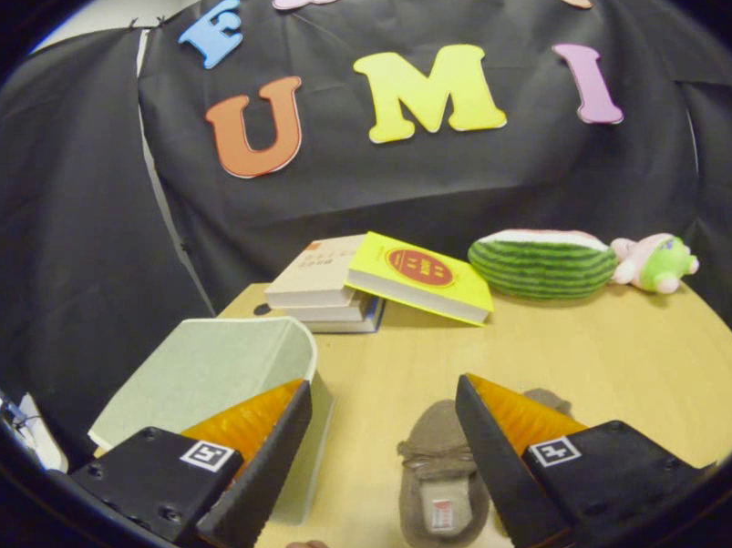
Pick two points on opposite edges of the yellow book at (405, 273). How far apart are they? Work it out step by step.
Actual span ≈ 27.7 cm
Edge pixels: (353, 257), (492, 301)
Span in the image = √((492 - 353)² + (301 - 257)²) = 146 px
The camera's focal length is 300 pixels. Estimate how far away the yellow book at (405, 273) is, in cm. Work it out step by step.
Depth = focal length · actual span / span in the image = 300 · 27.7 / 146 = 56.9 cm
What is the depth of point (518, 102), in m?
0.62
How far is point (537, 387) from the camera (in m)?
0.35
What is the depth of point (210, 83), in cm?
67.9
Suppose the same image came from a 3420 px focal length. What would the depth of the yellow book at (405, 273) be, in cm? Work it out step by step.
Depth = focal length · actual span / span in the image = 3420 · 27.7 / 146 = 648.9 cm
